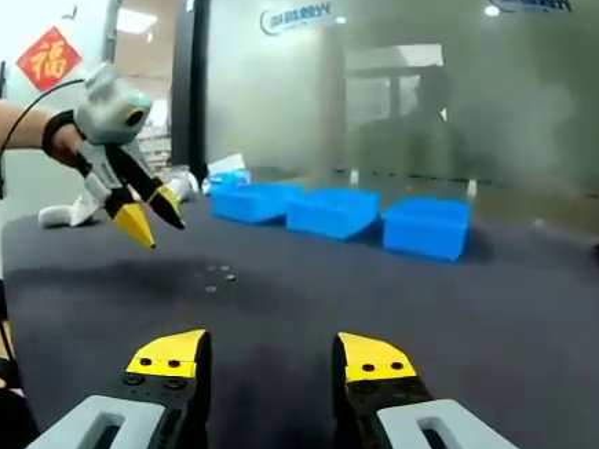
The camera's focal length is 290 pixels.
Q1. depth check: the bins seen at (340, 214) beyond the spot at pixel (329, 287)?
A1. yes

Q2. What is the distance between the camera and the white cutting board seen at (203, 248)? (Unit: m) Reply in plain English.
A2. I don't see any white cutting board in this image.

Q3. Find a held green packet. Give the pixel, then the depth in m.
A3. The camera can't see the held green packet from here.

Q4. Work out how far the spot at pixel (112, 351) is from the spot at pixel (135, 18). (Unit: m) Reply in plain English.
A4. My estimate is 1.895m.

